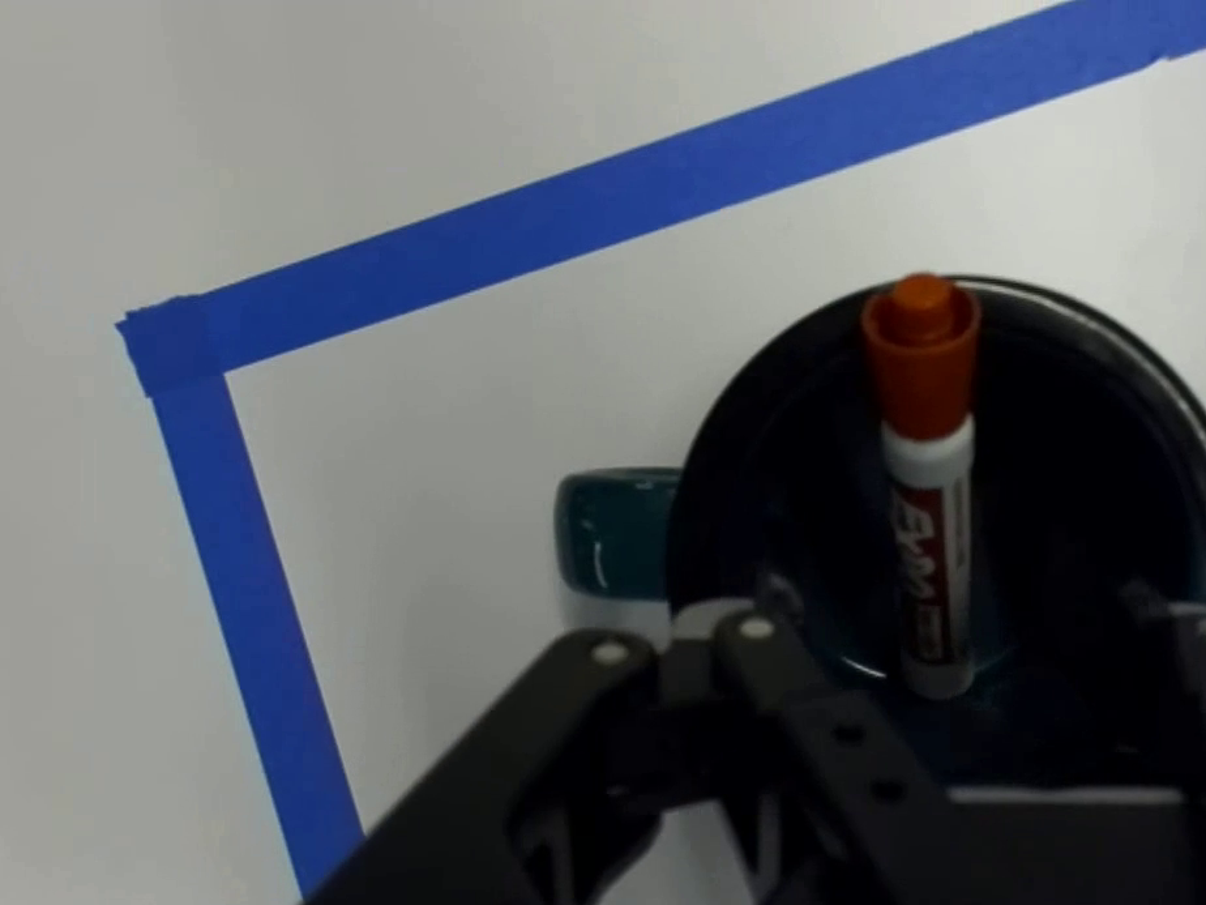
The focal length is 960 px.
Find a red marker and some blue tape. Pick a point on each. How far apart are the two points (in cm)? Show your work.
Red marker: at (924, 315), depth ≈ 15.0 cm
Blue tape: at (193, 406), depth ≈ 27.4 cm
Offset in the image plane ≈ 18.6 cm
Depth offset = 27.4 − 15.0 = 12.4 cm
Distance = √(offset in the image plane² + depth offset²) = √(18.6² + 12.4²) = 22.4 cm
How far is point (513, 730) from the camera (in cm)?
10.3
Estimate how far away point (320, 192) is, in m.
0.271
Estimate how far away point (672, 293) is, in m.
0.263
